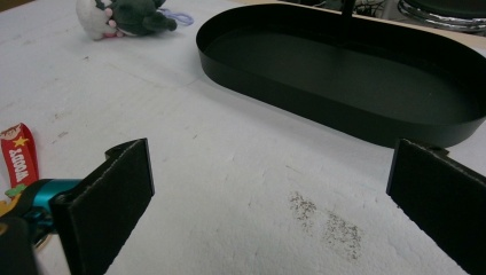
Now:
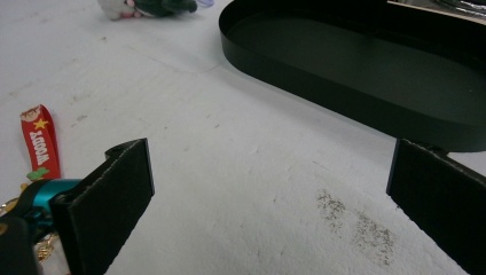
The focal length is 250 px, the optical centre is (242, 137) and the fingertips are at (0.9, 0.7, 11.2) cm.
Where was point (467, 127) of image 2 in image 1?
[431, 127]
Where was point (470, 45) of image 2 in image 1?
[430, 53]
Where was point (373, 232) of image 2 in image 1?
[342, 228]
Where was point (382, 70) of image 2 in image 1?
[351, 78]
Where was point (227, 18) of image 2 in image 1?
[204, 36]
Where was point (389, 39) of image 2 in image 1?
[357, 50]
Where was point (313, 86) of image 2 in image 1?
[285, 95]
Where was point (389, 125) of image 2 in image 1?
[358, 129]
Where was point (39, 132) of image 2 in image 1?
[19, 150]
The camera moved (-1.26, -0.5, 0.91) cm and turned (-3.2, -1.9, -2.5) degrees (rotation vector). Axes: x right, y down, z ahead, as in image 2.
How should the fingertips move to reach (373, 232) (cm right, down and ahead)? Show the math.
In image 1: (342, 228)
Lens distortion: small
Corrected for the turn = (342, 228) rotated by (3.2, 1.9, 2.5) degrees = (346, 218)
Disparity in x = 346 - 373 = -27 px
Pixels from centre = 346 - 242 = 104 px
Depth = (focal length × move right - pixels from centre × move ahead) / disparity = (250 × (-1.26) - 104 × 0.91) / (-27) = (-315 - 94.64) / (-27) = -409.64 / (-27) = 15.2 cm
Right of the camera = (x - centre x) × depth / focal length = (373 - 242) × 15.2 / 250 = 8.0 cm
Down from the camera = (y - centre y) × depth / focal length = (232 - 137) × 15.2 / 250 = 5.8 cm
From the fingertips = (right, down, depth) - fingertips = (8.0, 5.8, 15.2) - (0.9, 0.7, 11.2) = (7.1, 5.1, 4.0) cm
Is that point where the fingertips would close? no
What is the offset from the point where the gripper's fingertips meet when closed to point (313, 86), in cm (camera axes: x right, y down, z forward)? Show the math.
In image 1: (285, 95)
Lens distortion: small
Corrected for the turn = (285, 95) rotated by (3.2, 1.9, 2.5) degrees = (296, 82)
Disparity in x = 296 - 313 = -17 px
Pixels from centre = 296 - 242 = 54 px
Depth = (focal length × move right - pixels from centre × move ahead) / disparity = (250 × (-1.26) - 54 × 0.91) / (-17) = (-315 - 49.14) / (-17) = -364.14 / (-17) = 21.4 cm
Right of the camera = (x - centre x) × depth / focal length = (313 - 242) × 21.4 / 250 = 6.1 cm
Down from the camera = (y - centre y) × depth / focal length = (86 - 137) × 21.4 / 250 = -4.4 cm
From the fingertips = (right, down, depth) - fingertips = (6.1, -4.4, 21.4) - (0.9, 0.7, 11.2) = (5.2, -5.1, 10.2) cm
Is that point where the fingertips would close? no
